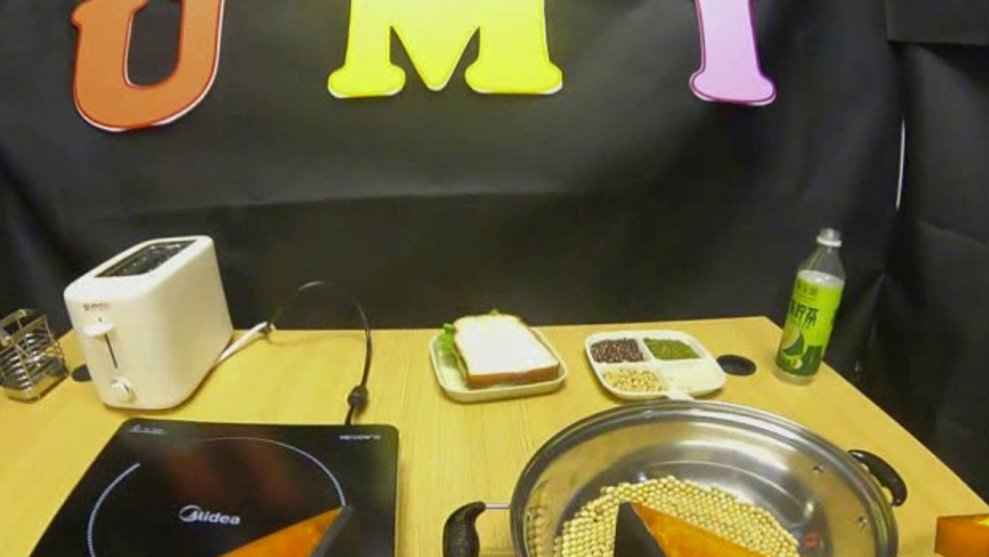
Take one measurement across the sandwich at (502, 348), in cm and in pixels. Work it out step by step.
Physical span: about 11.1 cm
Edge pixels: (447, 353), (544, 345)
Span in the image = sqrt((544 - 447)^2 + (353 - 345)^2) = 97 px
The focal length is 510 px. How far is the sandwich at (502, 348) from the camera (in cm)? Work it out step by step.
Distance from the camera = focal length * physical span / span in the image = 510 * 11.1 / 97 = 58.4 cm
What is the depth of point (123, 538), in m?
0.233
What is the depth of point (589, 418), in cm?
37.0
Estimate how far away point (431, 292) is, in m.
0.777
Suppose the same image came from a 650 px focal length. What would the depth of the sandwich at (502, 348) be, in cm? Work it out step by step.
Distance from the camera = focal length * physical span / span in the image = 650 * 11.1 / 97 = 74.4 cm
